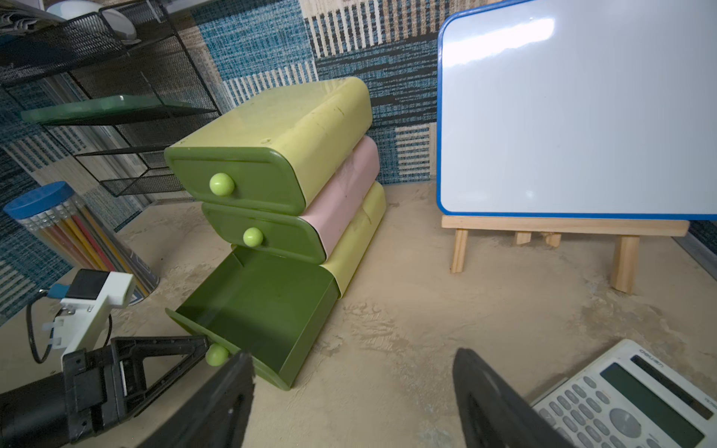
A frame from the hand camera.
**How far do the fingertips need to slide left or right to match up with the white calculator at pixel [636, 404] in inches? Number only. Positive means right.**
9.5

**Along the viewing direction, how far away is the white calculator at pixel [636, 404] in inches? Number only.**
8.5

**What's the end-effector-frame vertical offset between the gripper's line and the white calculator at pixel [636, 404] in inches? Number only. Use signs: + is down.**
5.5

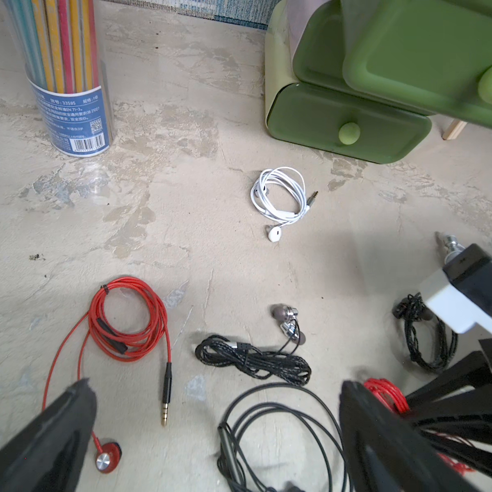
**How far do the fingertips need to slide left or right to match up with the red coil at pixel [128, 324] in inches? Number only. Count right as positive.**
-2.9

**Along the viewing direction, how far away is the red coil at pixel [128, 324] in inches? Number only.**
8.8

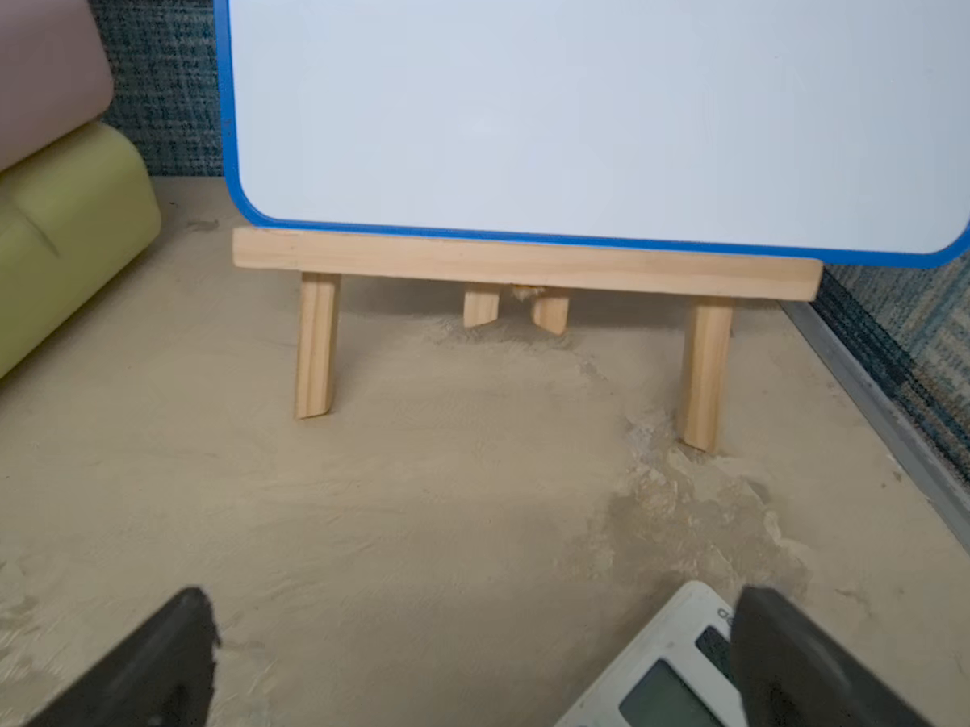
**How far do the fingertips need to slide left or right to match up with the whiteboard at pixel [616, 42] in inches? Number only. Use signs: + is right.**
2.0

**Along the viewing direction, how far away is the whiteboard in inches? Number only.**
7.9

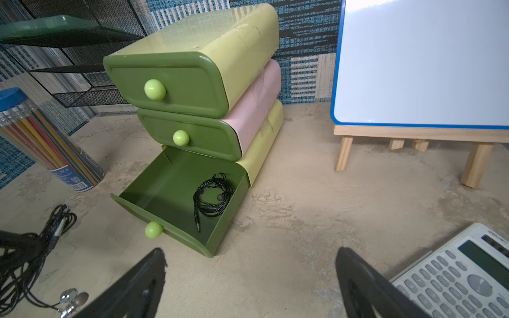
**How far do the fingertips need to slide left or right to match up with the grey calculator at pixel [463, 277] in inches? Number only. Count right as positive.**
9.2

**Along the viewing direction, how far away is the grey calculator at pixel [463, 277] in inches? Number only.**
7.7

